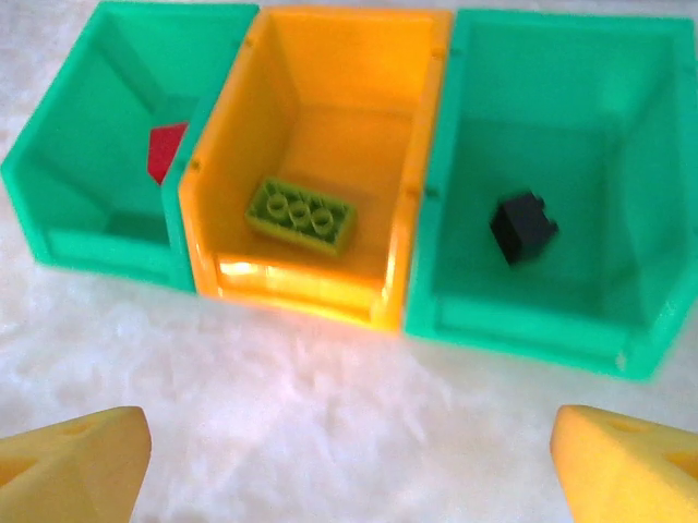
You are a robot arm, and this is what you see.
1. Should a gripper that must stay clear of the lime brick near column 301, row 216 avoid moving left from the black brick near column 522, row 227, as seen by the camera?
Yes.
2. If a scanner bar swept this photo starting at its right side, which would it pass over later, the red brick near column 166, row 150 or the black brick near column 522, row 227?
The red brick.
3. Would pushing the red brick near column 166, row 150 toward the gripper mean moving it leftward in the camera's view?
No.
